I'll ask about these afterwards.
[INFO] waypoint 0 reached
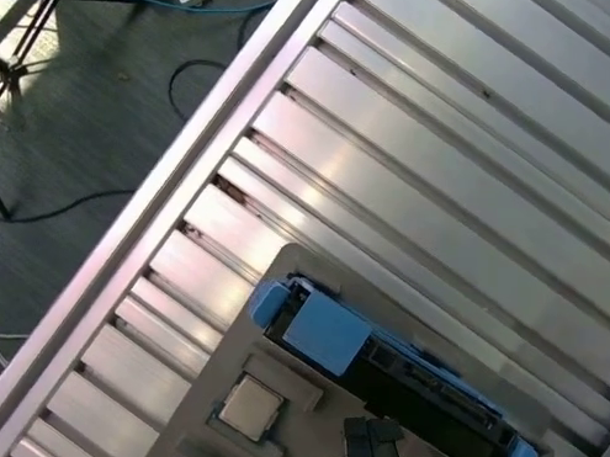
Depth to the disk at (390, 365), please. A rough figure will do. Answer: ~7in
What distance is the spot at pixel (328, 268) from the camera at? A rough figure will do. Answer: ~13in
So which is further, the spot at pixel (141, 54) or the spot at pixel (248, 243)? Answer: The spot at pixel (141, 54)
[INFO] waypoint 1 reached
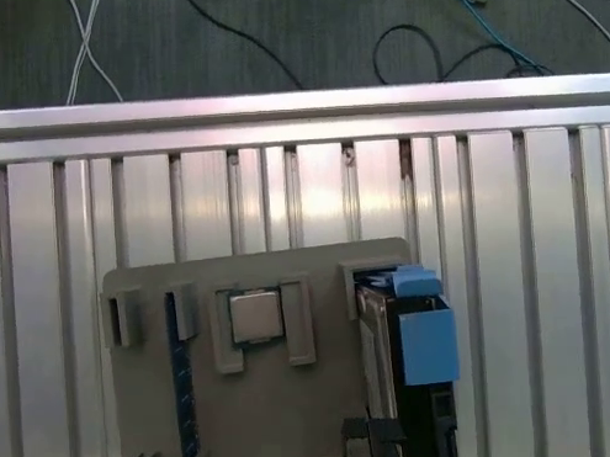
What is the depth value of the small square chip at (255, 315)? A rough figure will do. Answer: ~12in
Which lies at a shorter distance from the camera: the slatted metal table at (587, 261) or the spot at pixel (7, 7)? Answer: The slatted metal table at (587, 261)
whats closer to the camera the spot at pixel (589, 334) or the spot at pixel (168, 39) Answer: The spot at pixel (589, 334)
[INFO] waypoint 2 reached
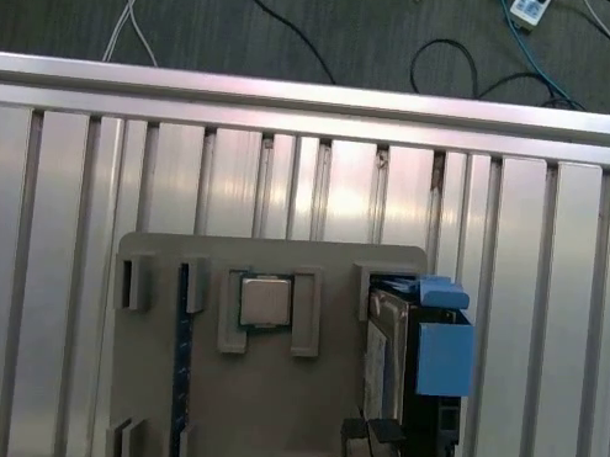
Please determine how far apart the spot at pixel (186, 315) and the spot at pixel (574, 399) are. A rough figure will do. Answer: ~11in
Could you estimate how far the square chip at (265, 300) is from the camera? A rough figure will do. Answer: ~12in
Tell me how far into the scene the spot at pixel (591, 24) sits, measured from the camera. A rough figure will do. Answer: ~46in
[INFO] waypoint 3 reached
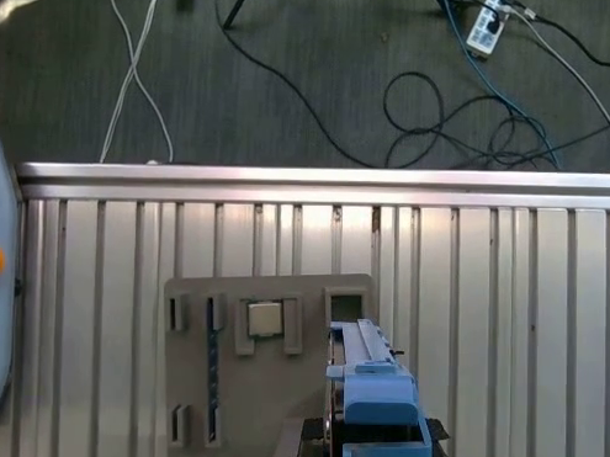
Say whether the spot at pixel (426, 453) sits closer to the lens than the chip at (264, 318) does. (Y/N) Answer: Y
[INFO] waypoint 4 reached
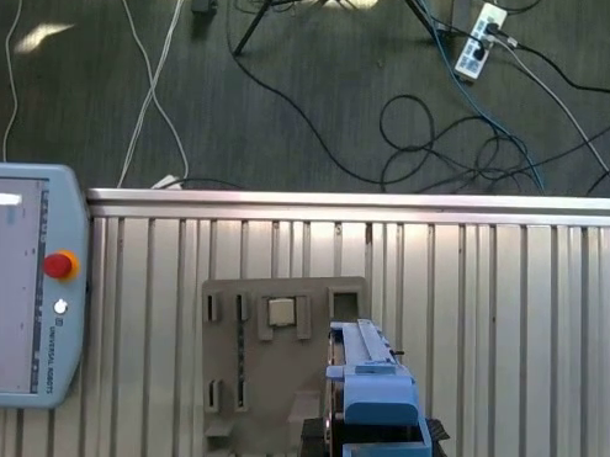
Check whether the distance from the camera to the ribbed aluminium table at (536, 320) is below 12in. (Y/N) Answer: N
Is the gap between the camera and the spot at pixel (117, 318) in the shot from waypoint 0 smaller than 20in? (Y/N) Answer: Y
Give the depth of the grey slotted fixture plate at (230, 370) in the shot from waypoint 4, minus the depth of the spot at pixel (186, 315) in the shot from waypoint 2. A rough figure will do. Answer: 12in
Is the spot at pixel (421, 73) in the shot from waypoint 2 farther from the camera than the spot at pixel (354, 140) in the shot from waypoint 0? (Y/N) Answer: Y
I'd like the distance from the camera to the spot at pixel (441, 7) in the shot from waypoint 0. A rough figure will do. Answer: ~14in
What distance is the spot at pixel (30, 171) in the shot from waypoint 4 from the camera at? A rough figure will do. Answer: ~25in
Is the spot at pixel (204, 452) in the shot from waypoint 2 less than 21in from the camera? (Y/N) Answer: Y
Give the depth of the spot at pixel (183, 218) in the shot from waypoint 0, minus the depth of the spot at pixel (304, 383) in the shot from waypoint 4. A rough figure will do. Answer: -10in
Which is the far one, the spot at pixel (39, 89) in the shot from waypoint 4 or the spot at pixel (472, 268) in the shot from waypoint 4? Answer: The spot at pixel (39, 89) in the shot from waypoint 4
